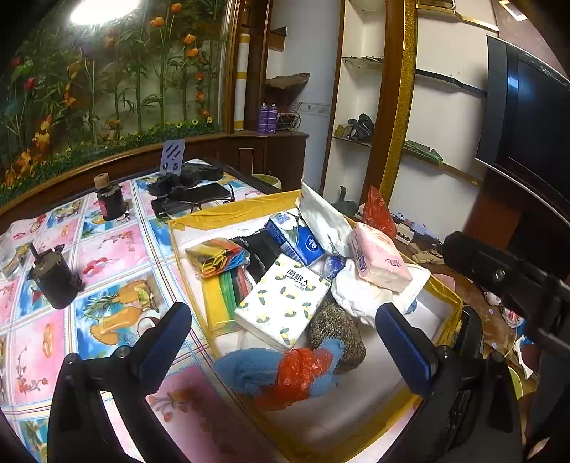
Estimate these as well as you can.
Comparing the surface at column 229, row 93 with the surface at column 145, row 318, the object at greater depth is the surface at column 229, row 93.
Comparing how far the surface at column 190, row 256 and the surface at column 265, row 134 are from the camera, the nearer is the surface at column 190, row 256.
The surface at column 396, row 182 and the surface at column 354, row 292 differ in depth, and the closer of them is the surface at column 354, row 292.
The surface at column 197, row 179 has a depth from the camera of 497 mm.
